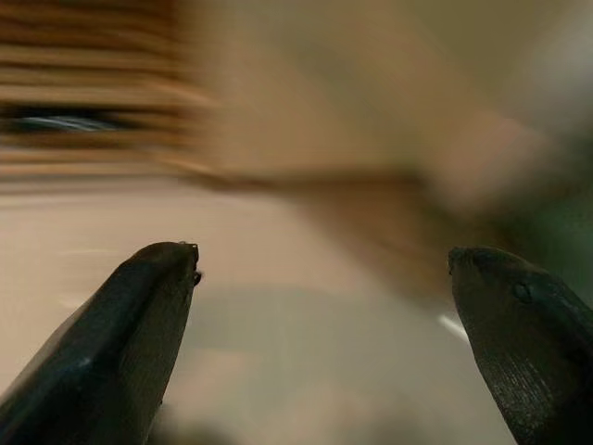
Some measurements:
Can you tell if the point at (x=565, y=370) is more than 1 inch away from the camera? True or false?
true
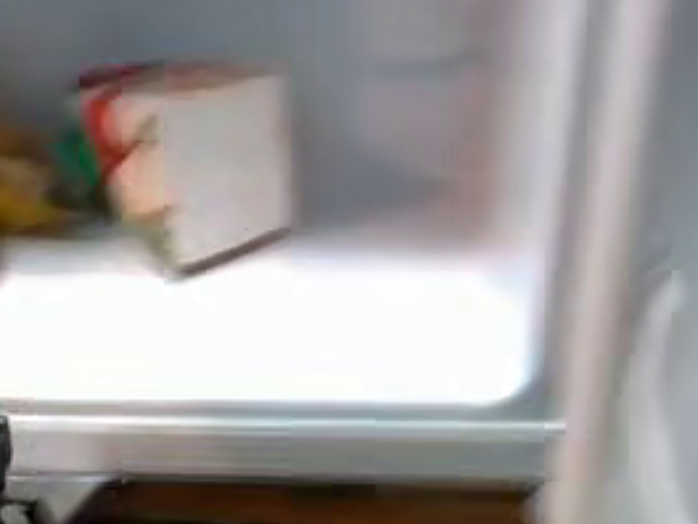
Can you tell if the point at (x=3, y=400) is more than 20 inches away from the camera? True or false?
false
